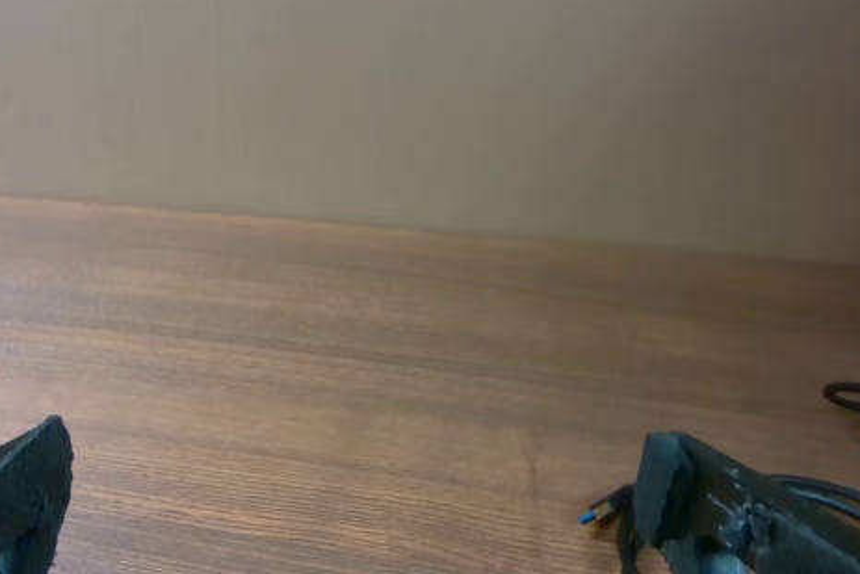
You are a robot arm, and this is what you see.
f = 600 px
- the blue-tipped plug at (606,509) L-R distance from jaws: 0.13 meters right
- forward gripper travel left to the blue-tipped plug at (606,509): 0.16 meters
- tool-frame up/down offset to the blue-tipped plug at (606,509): 0.19 meters down
